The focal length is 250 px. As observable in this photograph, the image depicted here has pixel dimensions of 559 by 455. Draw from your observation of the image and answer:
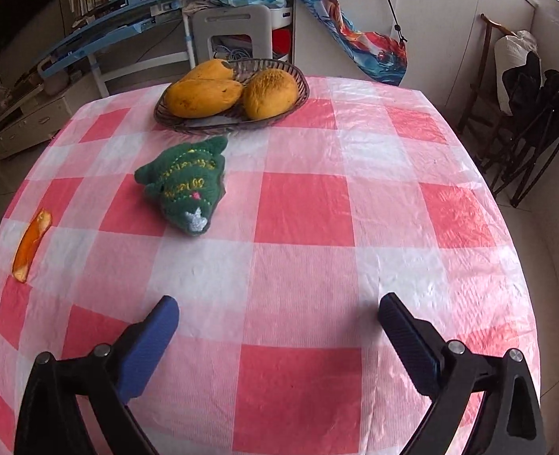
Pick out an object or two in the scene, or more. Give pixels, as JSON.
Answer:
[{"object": "orange peel", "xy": [32, 246]}]

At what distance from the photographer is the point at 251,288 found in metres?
0.117

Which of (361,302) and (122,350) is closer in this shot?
(122,350)

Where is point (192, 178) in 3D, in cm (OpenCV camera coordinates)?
(-4.8, -2.7, 12.7)

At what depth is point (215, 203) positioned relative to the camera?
0.132m

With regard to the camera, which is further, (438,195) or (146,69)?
(146,69)

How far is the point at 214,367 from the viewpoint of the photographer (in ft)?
0.312

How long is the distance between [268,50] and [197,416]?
100.3 centimetres

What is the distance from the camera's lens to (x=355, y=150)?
17.3 cm

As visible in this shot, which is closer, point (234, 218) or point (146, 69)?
point (234, 218)

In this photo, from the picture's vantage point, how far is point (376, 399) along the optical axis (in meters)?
0.084

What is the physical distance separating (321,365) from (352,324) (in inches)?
0.95

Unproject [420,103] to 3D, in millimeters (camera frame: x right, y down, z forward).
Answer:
(164, -145, 225)

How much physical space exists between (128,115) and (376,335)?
300 mm

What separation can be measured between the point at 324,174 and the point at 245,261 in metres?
0.079

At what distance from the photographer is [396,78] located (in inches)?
31.83

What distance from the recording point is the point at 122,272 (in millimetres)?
119

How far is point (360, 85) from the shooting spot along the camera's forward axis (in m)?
0.239
